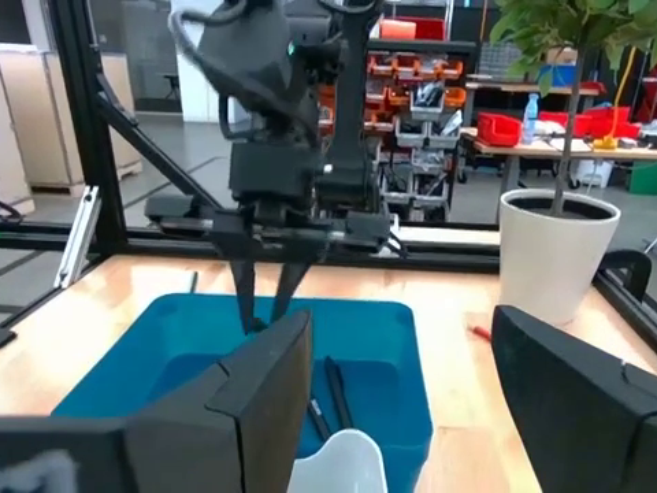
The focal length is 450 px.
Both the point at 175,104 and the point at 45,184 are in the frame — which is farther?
the point at 175,104

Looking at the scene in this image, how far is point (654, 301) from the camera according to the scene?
2.23 m

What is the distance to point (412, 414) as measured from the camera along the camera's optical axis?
341 millimetres

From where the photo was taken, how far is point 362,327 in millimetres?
442

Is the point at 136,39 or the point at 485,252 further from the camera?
the point at 136,39

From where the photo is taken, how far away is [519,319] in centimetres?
9.1

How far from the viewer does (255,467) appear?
6.6 cm

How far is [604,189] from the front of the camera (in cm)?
379.7

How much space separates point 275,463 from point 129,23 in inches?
232.89

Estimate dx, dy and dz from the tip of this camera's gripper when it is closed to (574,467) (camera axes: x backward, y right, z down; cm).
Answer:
(3.9, 2.2, 1.7)

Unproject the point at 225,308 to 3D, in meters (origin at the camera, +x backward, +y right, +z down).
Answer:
(-0.446, -0.101, 0.062)

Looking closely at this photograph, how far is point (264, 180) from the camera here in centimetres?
29.0

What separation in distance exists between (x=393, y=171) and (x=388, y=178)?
0.05 m

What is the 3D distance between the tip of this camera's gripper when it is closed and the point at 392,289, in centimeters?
49.3

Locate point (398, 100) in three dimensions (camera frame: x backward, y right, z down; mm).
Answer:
(-2088, 338, -694)

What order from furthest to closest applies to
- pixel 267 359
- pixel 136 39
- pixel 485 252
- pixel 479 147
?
pixel 136 39, pixel 479 147, pixel 485 252, pixel 267 359

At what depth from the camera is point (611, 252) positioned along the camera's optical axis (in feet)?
1.96

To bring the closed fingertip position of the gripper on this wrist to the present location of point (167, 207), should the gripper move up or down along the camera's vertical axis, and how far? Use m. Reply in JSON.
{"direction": "up", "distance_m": 0.047}

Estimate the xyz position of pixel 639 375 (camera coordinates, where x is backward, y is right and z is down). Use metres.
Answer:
(-0.065, 0.049, 0.020)

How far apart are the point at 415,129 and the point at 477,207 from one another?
1377 mm

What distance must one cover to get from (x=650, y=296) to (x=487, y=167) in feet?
8.03

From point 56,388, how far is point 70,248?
10.35 inches

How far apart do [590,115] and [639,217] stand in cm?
141.1

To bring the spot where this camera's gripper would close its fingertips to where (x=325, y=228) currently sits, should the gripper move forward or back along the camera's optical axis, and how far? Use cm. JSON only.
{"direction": "forward", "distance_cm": 21.6}

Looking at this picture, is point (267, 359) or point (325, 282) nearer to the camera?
point (267, 359)

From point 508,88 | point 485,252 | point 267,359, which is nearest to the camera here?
point 267,359

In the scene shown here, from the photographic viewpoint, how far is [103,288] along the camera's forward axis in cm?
60.0
